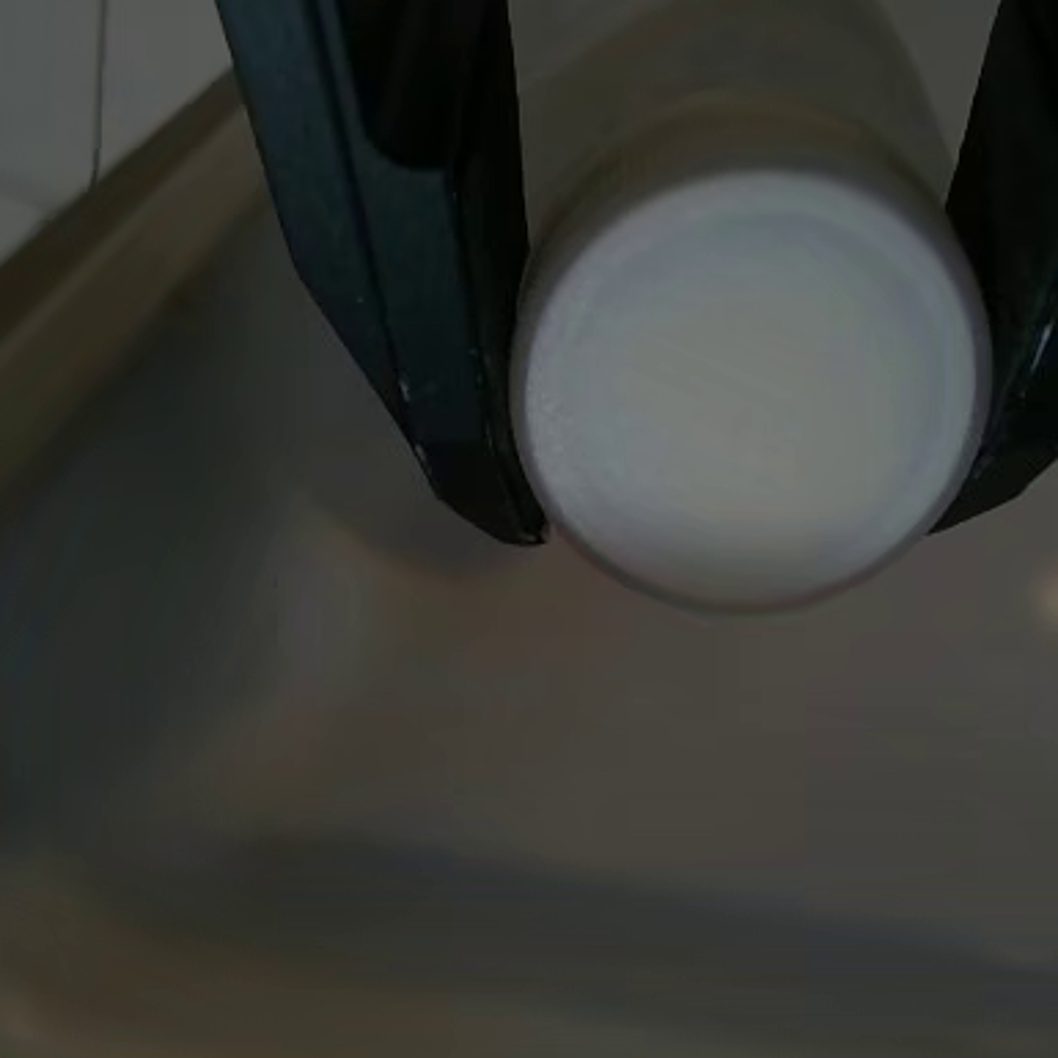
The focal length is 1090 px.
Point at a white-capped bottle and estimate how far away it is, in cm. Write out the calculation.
Position in the image: (746, 386)
Endpoints: (526, 291), (976, 291)
Apparent size = 976 - 526 = 450 px
Actual size ≈ 3.1 cm
Depth = focal length * actual size / apparent size = 1090 * 3.1 / 450 = 7.5 cm
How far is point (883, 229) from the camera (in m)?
0.072
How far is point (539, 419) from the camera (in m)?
0.079
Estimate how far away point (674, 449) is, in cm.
8.0
